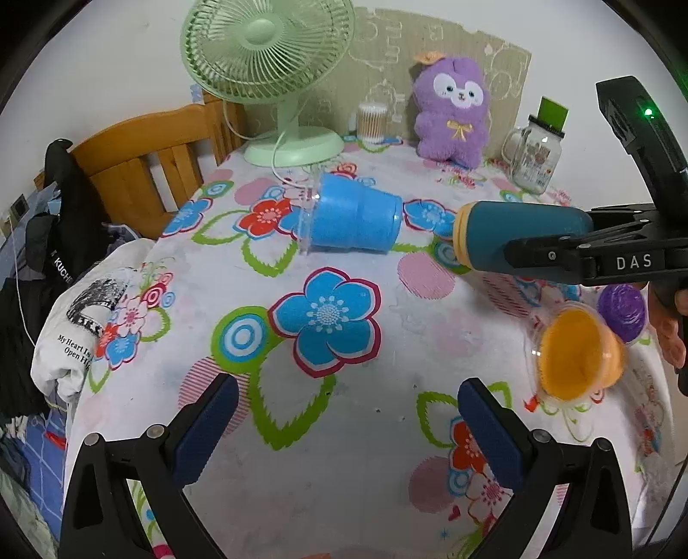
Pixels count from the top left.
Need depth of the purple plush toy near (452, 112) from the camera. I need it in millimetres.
326

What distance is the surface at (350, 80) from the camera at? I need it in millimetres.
371

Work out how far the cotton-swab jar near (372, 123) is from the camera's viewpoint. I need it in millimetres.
400

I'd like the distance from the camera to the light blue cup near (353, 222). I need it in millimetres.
203

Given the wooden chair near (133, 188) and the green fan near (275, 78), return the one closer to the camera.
green fan

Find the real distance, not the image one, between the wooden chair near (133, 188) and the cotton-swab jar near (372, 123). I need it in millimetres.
641

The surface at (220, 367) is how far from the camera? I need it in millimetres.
170

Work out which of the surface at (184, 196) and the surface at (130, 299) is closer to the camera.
surface at (130, 299)

